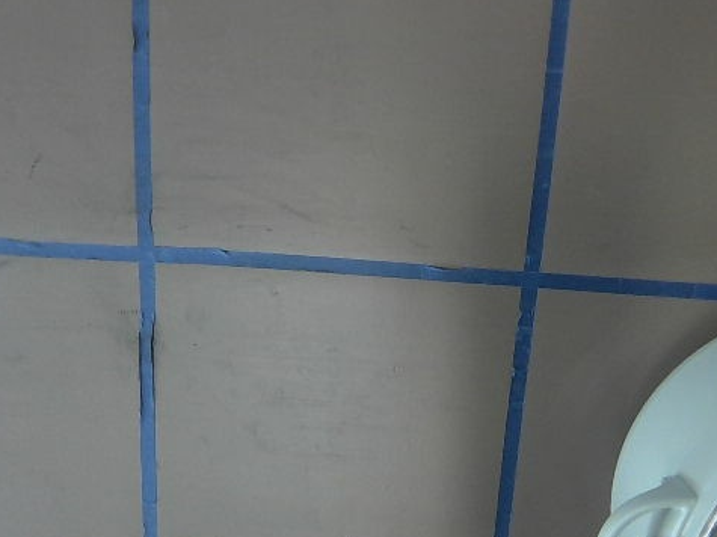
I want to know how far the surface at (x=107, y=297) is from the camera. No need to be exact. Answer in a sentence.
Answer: I'd estimate 45 centimetres.
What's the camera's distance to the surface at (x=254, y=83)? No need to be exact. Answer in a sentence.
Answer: It's 42 centimetres away.
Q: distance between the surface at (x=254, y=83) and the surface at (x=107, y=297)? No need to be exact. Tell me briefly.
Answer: Just about 16 centimetres.
